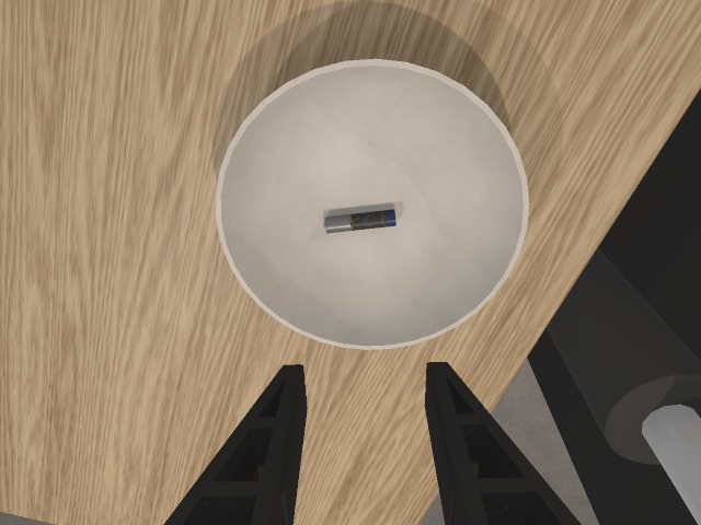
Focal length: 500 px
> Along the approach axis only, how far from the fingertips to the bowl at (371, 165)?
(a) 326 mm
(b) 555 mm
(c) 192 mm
c
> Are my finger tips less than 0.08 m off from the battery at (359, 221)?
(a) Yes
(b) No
b
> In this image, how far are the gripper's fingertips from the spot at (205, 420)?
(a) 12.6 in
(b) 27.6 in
a
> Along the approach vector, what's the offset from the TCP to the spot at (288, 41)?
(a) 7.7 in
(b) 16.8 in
a
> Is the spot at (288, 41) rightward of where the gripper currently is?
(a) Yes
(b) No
b
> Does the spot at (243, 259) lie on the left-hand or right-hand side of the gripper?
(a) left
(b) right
a
